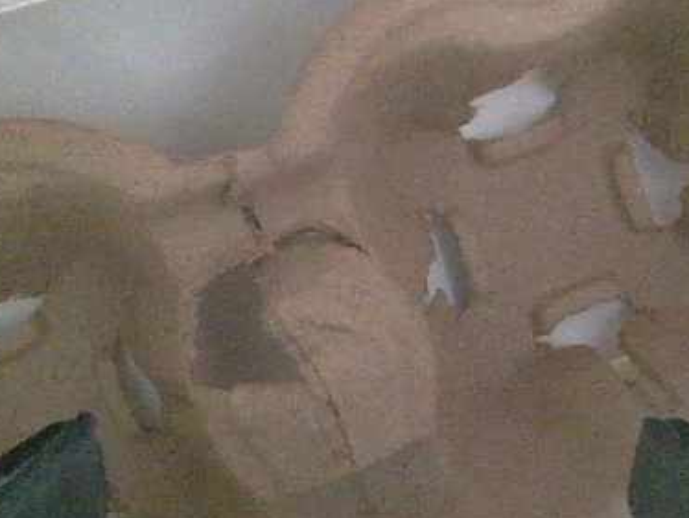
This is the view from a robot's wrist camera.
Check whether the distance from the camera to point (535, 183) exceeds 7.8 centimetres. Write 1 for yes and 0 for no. 1
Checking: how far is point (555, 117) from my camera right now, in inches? From the viewpoint of this photo, point (555, 117) is 5.9 inches away.
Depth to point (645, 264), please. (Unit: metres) Point (645, 264) sits 0.161 metres from the camera.
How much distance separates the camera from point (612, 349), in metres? The range from the camera to point (612, 349) is 0.166 metres.
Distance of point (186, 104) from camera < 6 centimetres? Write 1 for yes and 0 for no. 0
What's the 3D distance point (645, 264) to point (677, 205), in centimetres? A string stretched from point (645, 264) to point (677, 205) would measure 1.5 centimetres.
